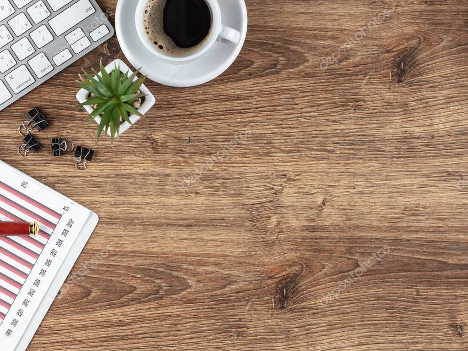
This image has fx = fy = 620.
Give your best guess for how wide the white square planter near <143, 89> is. (Unit: mm)
Answer:
around 57mm
Is the small succulent plant near <111, 98>'s width bigger than 100mm? Return a boolean.
Answer:
false
i need the depth for the small succulent plant near <111, 98>
(Unit: mm)
Answer:
around 498mm
